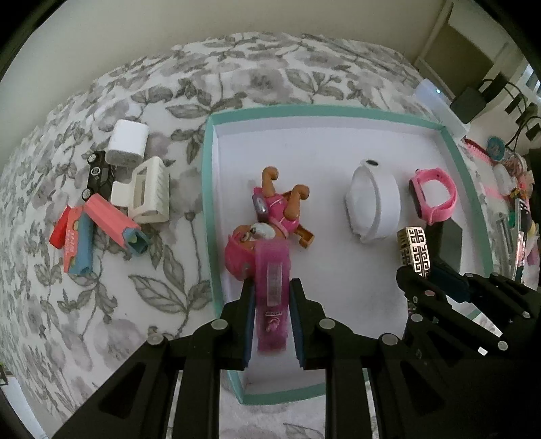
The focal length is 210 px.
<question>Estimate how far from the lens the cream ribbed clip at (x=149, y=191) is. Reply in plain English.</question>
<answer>From where the picture was taken, the cream ribbed clip at (x=149, y=191) is about 13.9 cm away.</answer>
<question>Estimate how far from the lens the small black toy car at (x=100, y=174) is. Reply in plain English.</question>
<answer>From where the picture was taken, the small black toy car at (x=100, y=174) is about 14.9 cm away.</answer>
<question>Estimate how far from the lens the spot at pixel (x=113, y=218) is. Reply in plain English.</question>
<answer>From where the picture was taken, the spot at pixel (x=113, y=218) is about 12.4 cm away.</answer>
